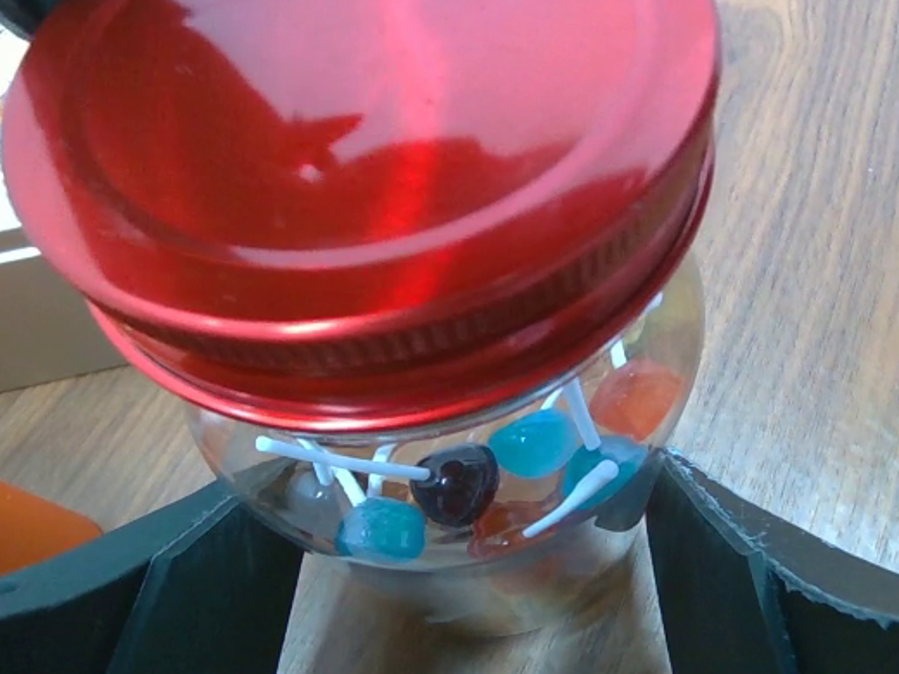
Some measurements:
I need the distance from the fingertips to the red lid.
4.1 inches

